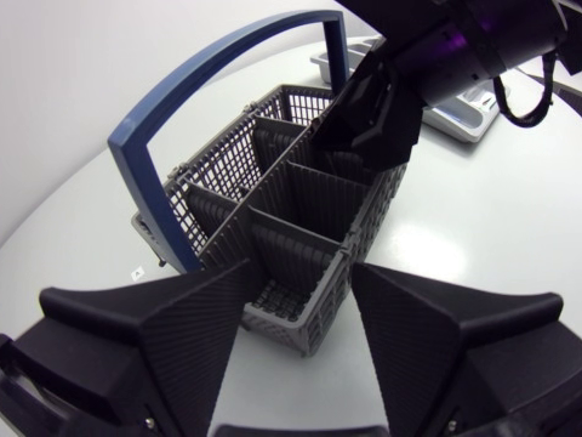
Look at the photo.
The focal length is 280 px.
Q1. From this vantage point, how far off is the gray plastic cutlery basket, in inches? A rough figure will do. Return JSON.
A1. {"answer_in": 8}

